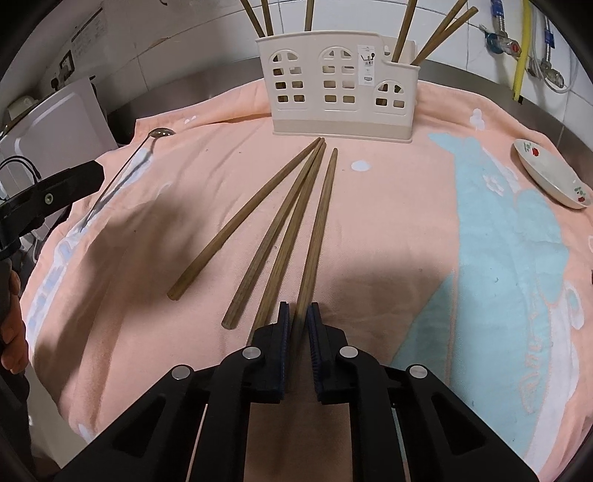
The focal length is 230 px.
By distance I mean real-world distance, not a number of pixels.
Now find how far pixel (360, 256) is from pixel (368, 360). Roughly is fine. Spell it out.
three inches
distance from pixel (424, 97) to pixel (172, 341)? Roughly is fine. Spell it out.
eighteen inches
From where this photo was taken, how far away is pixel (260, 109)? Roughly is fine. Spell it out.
thirteen inches
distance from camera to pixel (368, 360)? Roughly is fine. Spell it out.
three inches
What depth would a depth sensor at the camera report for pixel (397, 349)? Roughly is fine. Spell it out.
four inches
